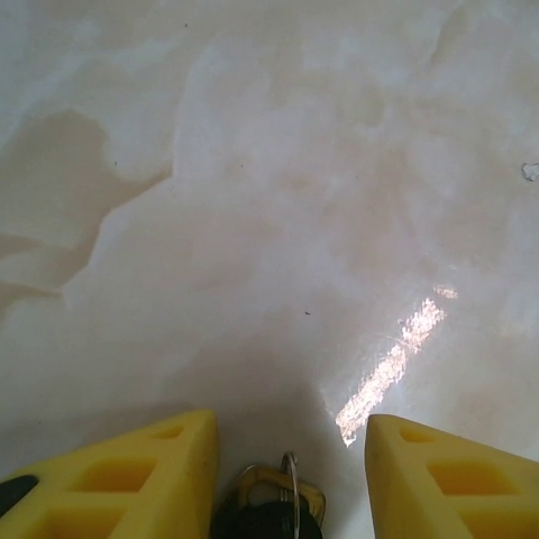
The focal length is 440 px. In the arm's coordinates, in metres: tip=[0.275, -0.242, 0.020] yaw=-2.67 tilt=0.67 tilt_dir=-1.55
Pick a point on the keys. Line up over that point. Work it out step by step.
Keys: pixel (271, 520)
Spot straight below the gripper: (282, 427)
Offset right in the image ~ -0.005 m
Offset up in the image ~ -0.018 m
Image right, in the arm's axes = (cos(yaw), sin(yaw)) = (cos(-2.67), sin(-2.67)) = (-0.891, -0.454)
Image up, in the arm's axes = (-sin(yaw), cos(yaw)) = (0.454, -0.891)
Move = offset right * image right + offset up * image up = -0.005 * (-0.891, -0.454) + (-0.018) * (0.454, -0.891) = (-0.004, 0.018) m
Target = tip + move = (0.275, -0.242) + (-0.004, 0.018) = (0.271, -0.224) m
Distance to move = sqrt((-0.004)**2 + 0.018**2) = 0.018 m
Lined up already (within 0.02 m)? 0.018 < 0.02, so yes
